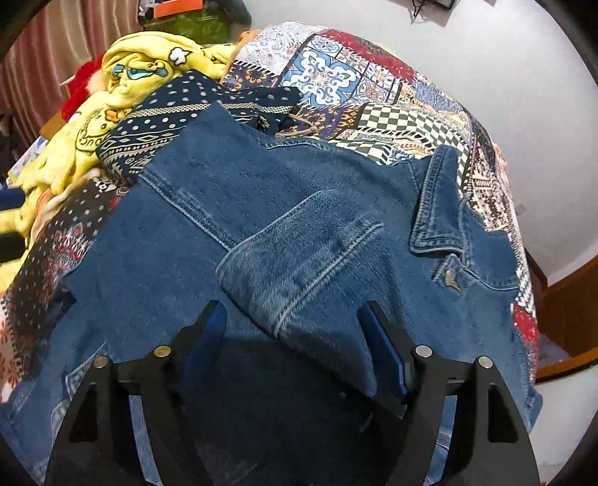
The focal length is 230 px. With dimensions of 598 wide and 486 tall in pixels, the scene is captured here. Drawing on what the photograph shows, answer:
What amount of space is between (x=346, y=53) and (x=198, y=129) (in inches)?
15.71

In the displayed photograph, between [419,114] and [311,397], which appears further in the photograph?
[419,114]

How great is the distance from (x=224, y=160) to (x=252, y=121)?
0.325 feet

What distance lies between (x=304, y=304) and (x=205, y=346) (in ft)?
0.157

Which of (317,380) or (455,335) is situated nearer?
(317,380)

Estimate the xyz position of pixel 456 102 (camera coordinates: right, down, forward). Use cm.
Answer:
(41.3, -36.0, 37.7)

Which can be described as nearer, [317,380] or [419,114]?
[317,380]

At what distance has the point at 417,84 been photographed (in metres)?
0.368

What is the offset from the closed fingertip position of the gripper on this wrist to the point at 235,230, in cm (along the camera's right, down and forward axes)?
(-3.8, -4.8, 1.9)

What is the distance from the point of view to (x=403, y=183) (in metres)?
0.171

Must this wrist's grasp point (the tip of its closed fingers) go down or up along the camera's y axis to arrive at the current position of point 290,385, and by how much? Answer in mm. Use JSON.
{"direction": "down", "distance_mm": 35}

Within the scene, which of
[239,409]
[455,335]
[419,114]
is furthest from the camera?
[419,114]

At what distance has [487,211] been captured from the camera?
28.9 cm

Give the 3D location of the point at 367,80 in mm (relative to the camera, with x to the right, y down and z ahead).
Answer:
(152, -332, 352)

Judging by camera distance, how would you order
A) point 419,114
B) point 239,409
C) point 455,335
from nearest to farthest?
1. point 239,409
2. point 455,335
3. point 419,114

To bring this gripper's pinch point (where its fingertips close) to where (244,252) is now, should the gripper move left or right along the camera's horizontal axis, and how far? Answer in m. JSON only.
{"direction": "left", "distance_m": 0.025}

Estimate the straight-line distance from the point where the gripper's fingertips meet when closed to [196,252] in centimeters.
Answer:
6.9

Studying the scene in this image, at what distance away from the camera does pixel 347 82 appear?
1.151 feet

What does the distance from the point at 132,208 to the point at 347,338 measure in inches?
6.56

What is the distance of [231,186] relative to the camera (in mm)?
161

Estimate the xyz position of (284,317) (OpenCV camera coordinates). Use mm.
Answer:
(-3, 31, 99)

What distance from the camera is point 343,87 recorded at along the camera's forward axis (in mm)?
356

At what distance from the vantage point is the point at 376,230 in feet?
0.425

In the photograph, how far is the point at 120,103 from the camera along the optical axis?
229 mm

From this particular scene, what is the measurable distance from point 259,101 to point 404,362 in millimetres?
365

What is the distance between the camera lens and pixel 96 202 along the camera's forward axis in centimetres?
17.5

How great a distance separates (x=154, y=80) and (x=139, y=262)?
0.314m
